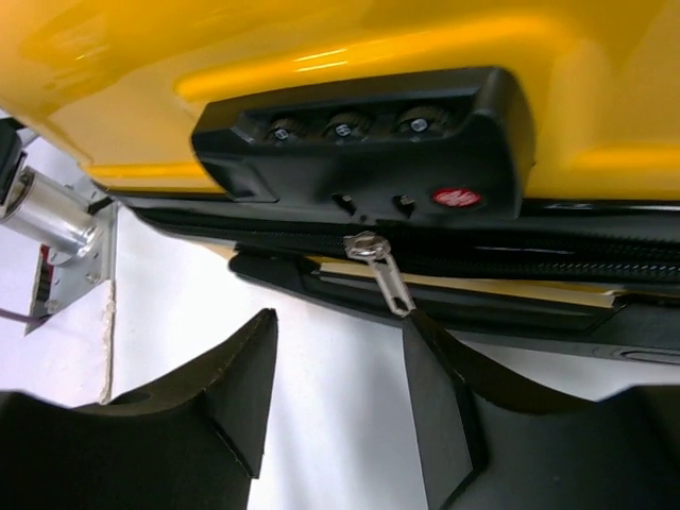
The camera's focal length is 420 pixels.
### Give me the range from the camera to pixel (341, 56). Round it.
8 centimetres

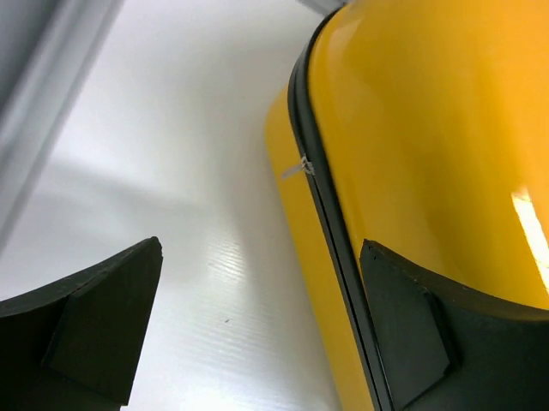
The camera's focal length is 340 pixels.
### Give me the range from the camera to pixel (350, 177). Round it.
19 centimetres

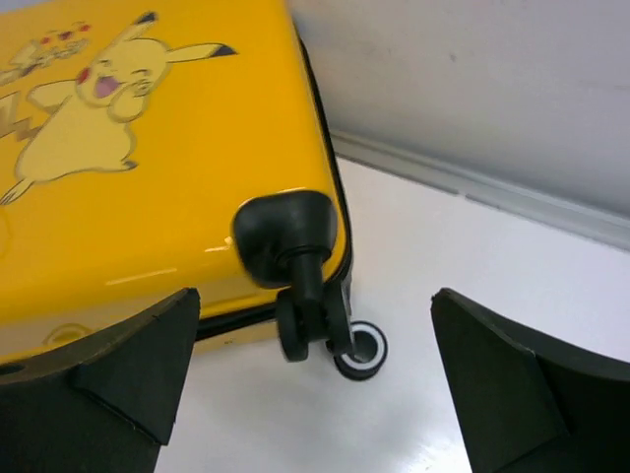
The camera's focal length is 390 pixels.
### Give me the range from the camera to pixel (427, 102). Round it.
50 centimetres

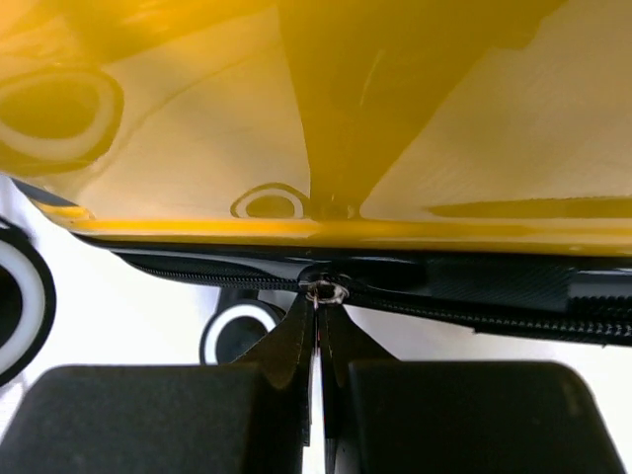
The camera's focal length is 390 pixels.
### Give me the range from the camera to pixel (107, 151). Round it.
10 centimetres

